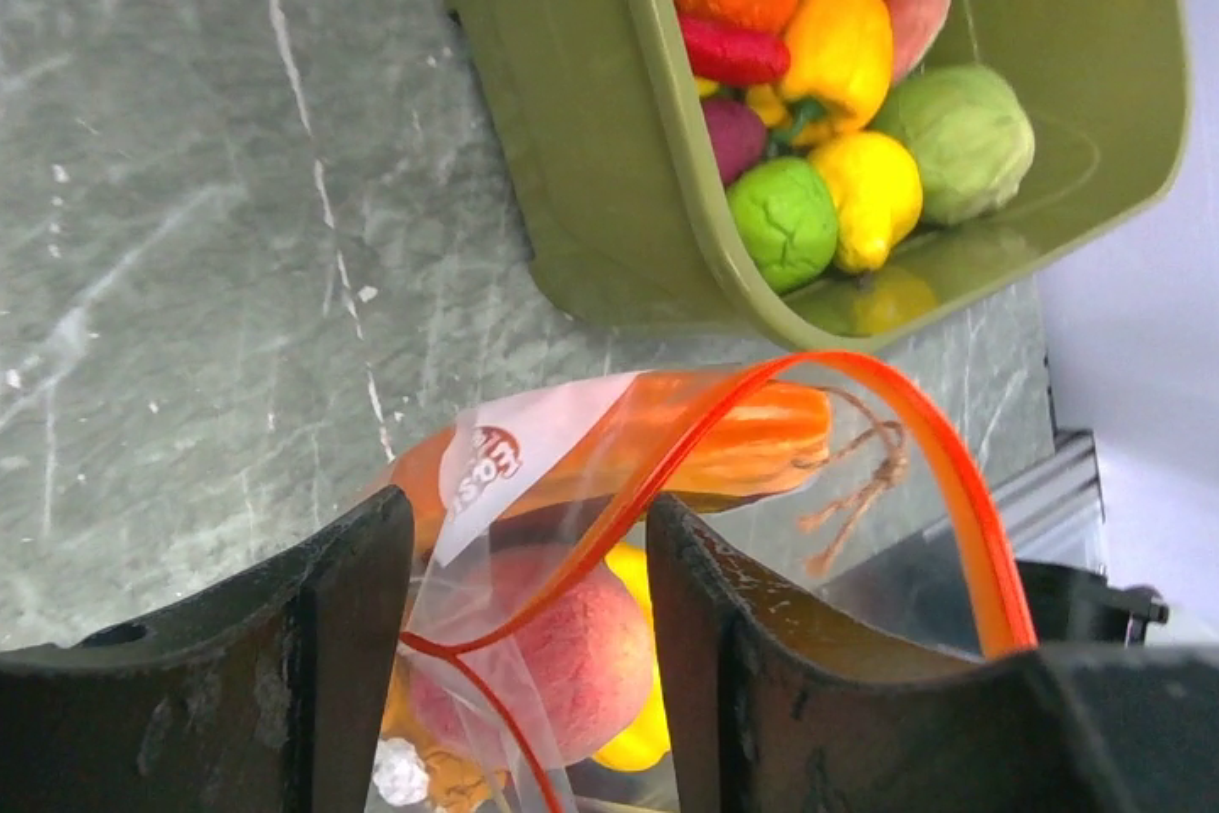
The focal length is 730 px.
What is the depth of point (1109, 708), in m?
0.032
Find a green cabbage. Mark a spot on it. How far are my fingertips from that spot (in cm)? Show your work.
Where the fingertips would meet: at (526, 497), depth ≈ 14.9 cm
Green cabbage: at (955, 117), depth ≈ 41.7 cm
Forward = object depth - fingertip depth = 41.7 - 14.9 = 26.8 cm
Right of the fingertips ≈ 23.6 cm
Down from the fingertips ≈ -18.6 cm
Total distance = √(forward² + right² + down²) = √(26.8² + 23.6² + (-18.6)²) = 40.3 cm
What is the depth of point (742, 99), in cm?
40.3
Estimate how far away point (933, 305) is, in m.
0.299
